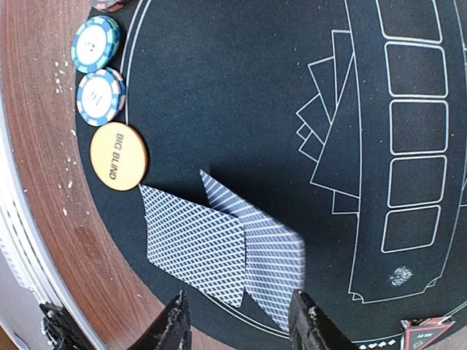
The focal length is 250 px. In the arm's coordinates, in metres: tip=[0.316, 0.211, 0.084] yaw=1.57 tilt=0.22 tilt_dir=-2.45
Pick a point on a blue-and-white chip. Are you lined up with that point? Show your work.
Blue-and-white chip: pixel (99, 91)
Where the gripper would land: (249, 264)
Offset right in the picture ~ -0.103 m
Offset up in the picture ~ 0.096 m
Picture right, in the arm's axes = (cos(yaw), sin(yaw)) = (cos(1.57), sin(1.57)) = (0.001, 1.000)
Picture up, in the arm's axes = (-sin(yaw), cos(yaw)) = (-1.000, 0.001)
Move = offset right * picture right + offset up * picture up = -0.103 * (0.001, 1.000) + 0.096 * (-1.000, 0.001) = (-0.096, -0.103) m
Goal = tip + move = (0.316, 0.211) + (-0.096, -0.103) = (0.220, 0.108) m
Length of the move = sqrt((-0.096)**2 + (-0.103)**2) = 0.141 m
Lined up (within 0.02 m)? 0.141 >= 0.02, so no
